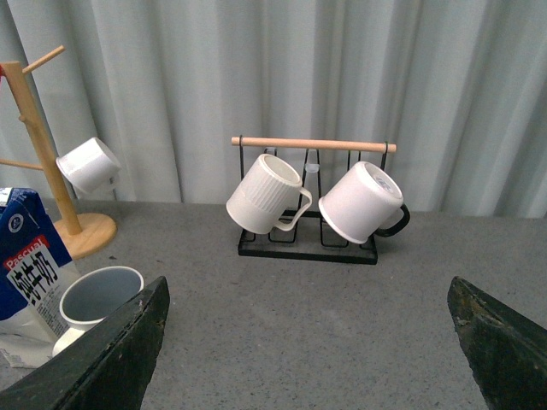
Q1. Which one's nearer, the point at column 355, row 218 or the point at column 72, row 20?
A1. That's the point at column 355, row 218.

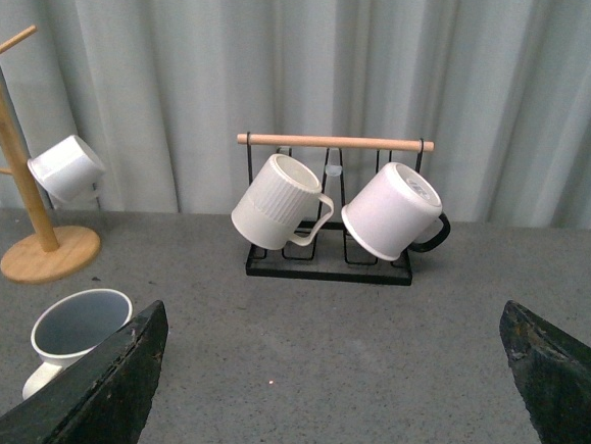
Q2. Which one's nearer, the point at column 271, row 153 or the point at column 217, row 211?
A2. That's the point at column 271, row 153.

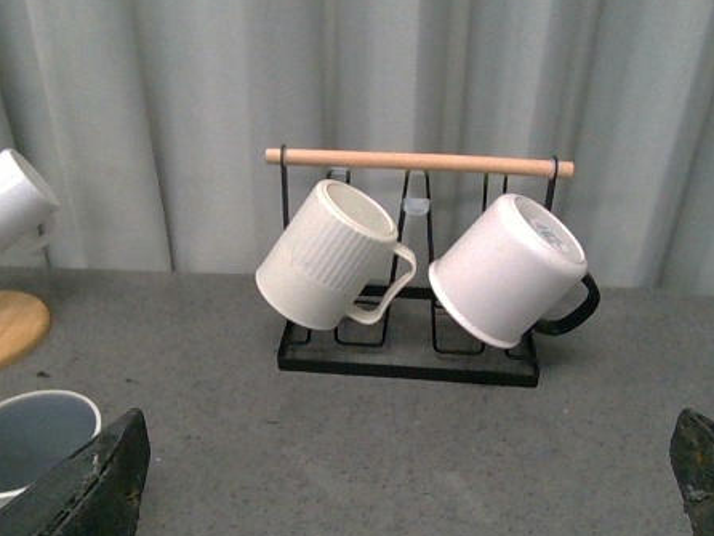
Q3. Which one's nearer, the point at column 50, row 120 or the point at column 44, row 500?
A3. That's the point at column 44, row 500.

